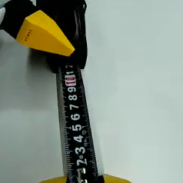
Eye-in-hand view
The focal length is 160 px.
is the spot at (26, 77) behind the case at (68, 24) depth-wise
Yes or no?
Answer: yes
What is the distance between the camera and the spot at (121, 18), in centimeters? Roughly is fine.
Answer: 23 centimeters
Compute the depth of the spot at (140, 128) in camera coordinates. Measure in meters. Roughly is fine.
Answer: 0.15 meters
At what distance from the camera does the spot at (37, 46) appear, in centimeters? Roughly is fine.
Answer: 13 centimeters
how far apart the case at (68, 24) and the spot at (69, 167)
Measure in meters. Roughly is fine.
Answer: 0.13 meters
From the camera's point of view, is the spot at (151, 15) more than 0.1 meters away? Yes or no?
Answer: yes
